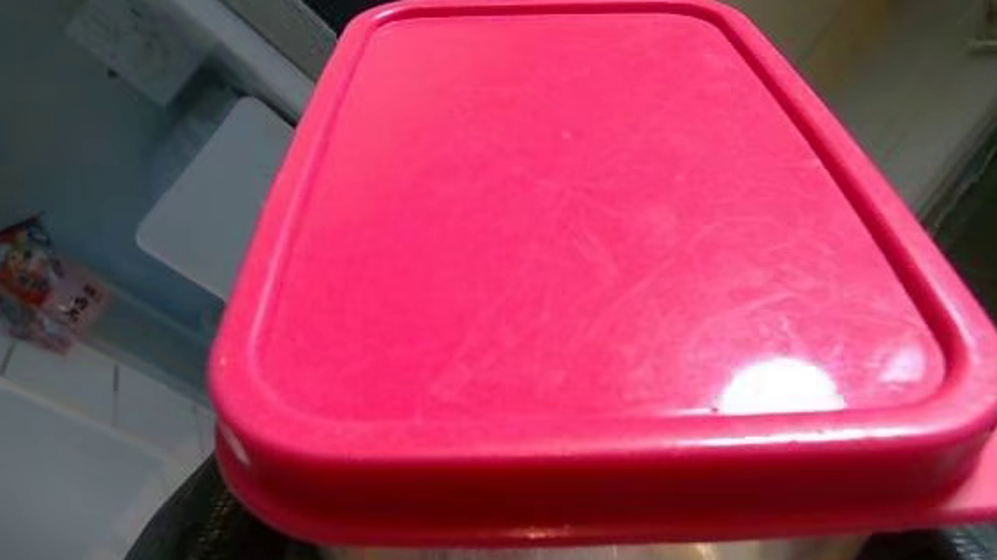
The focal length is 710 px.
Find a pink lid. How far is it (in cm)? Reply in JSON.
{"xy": [612, 257], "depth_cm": 6.1}
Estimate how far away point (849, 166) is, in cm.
6.7
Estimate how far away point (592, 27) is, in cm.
8.8
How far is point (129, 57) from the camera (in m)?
0.508
